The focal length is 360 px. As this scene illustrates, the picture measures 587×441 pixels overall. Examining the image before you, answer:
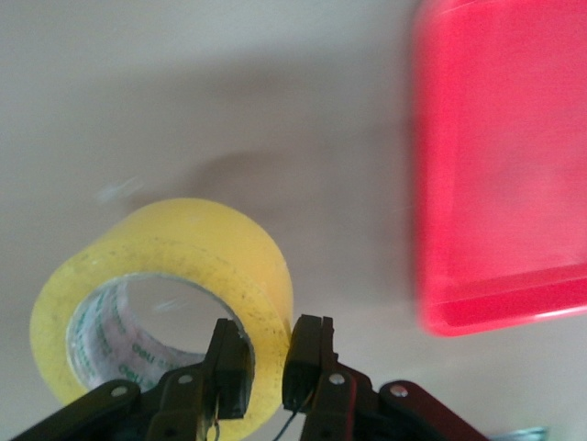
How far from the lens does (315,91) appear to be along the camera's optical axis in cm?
27.5

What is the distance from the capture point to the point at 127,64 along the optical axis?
0.841 feet

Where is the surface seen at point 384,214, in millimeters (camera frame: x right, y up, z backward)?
(83, 7, -331)

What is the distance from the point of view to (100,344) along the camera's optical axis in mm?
155

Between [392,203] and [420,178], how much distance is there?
1.30 inches

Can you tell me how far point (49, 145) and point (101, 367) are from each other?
0.208 m

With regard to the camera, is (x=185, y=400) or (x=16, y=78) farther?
(x=16, y=78)

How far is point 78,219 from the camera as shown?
0.309 meters

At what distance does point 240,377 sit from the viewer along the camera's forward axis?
12.0 centimetres

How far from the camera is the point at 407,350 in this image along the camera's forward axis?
42.2 cm

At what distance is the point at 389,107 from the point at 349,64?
0.046 metres

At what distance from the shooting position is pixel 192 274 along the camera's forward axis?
126mm

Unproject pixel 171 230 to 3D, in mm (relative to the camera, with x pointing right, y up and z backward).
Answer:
(-45, -3, -129)

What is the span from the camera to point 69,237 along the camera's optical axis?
12.46 inches

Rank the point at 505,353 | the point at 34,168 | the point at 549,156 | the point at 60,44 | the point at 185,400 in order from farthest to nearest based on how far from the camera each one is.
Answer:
the point at 505,353 → the point at 549,156 → the point at 34,168 → the point at 60,44 → the point at 185,400

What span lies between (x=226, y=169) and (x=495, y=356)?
401 mm

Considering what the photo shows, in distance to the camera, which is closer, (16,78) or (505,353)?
(16,78)

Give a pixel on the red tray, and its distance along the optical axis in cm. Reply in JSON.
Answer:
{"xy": [500, 184], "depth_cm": 32.5}
